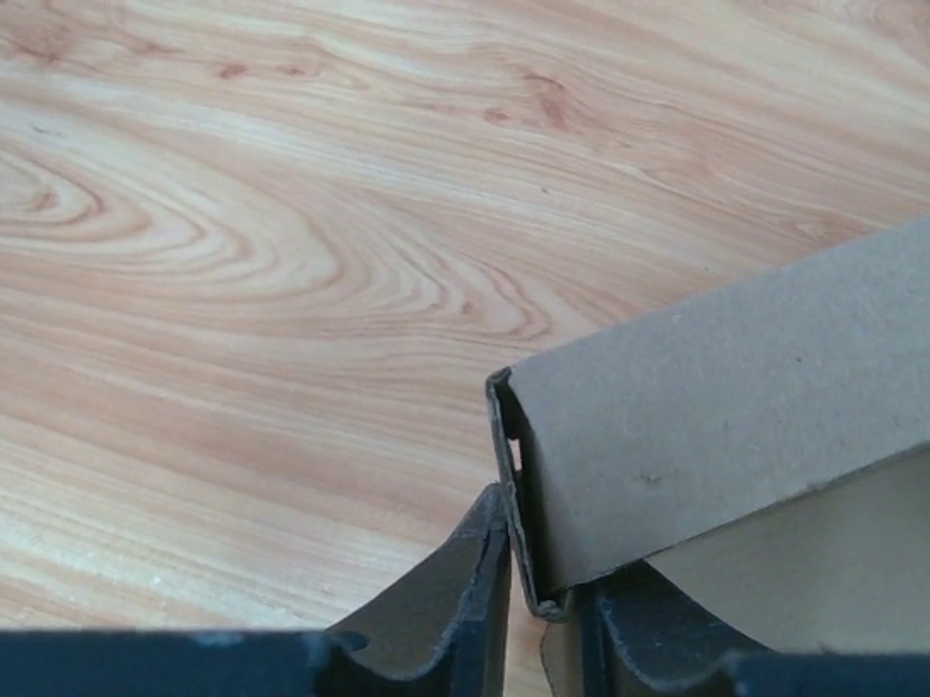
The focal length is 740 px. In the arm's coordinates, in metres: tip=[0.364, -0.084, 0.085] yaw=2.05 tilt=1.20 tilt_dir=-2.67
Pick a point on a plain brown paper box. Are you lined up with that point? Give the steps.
Plain brown paper box: at (854, 423)
Going straight down, the gripper lands at: (534, 499)
Gap right in the picture ≈ 0.040 m
Gap up in the picture ≈ -0.001 m
Picture right, in the arm's axes = (cos(yaw), sin(yaw)) = (cos(2.05), sin(2.05)) = (-0.461, 0.887)
Picture up, in the arm's axes = (-sin(yaw), cos(yaw)) = (-0.887, -0.461)
Move = gap right × picture right + gap up × picture up = 0.040 × (-0.461, 0.887) + (-0.001) × (-0.887, -0.461) = (-0.018, 0.036) m
Target = tip + move = (0.364, -0.084) + (-0.018, 0.036) = (0.346, -0.048) m
Length of the move = √((-0.018)² + 0.036²) = 0.040 m
Lined up (within 0.02 m)? 0.040 ≥ 0.02, so no
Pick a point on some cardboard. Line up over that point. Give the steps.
Cardboard: at (700, 414)
Going straight down, the gripper lands at: (534, 499)
Gap right in the picture ≈ 0.021 m
Gap up in the picture ≈ 0.001 m
Picture right, in the arm's axes = (cos(yaw), sin(yaw)) = (cos(2.05), sin(2.05)) = (-0.461, 0.887)
Picture up, in the arm's axes = (-sin(yaw), cos(yaw)) = (-0.887, -0.461)
Move = gap right × picture right + gap up × picture up = 0.021 × (-0.461, 0.887) + 0.001 × (-0.887, -0.461) = (-0.011, 0.018) m
Target = tip + move = (0.364, -0.084) + (-0.011, 0.018) = (0.353, -0.066) m
Length of the move = √((-0.011)² + 0.018²) = 0.021 m
Lined up to begin with (within 0.02 m)? 0.021 ≥ 0.02, so no
